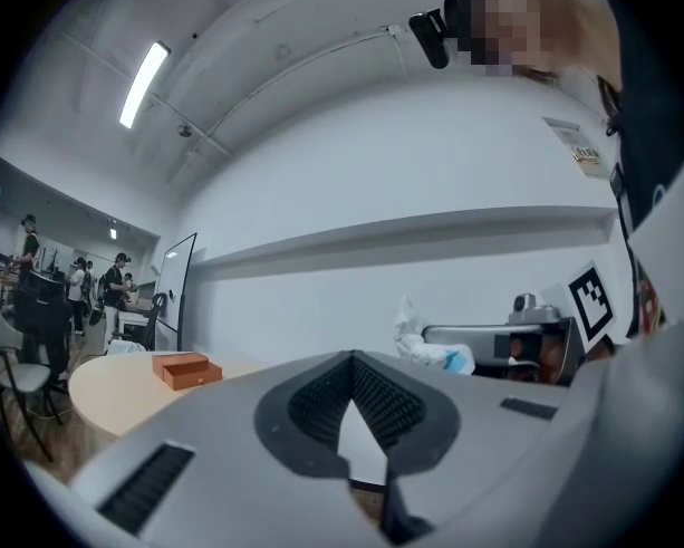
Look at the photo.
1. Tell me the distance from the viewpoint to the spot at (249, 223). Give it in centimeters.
114
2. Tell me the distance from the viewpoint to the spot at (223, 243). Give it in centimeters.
124
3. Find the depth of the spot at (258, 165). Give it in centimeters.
137
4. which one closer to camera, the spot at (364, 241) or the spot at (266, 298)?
spot at (364, 241)
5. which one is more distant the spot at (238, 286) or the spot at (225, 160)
spot at (225, 160)
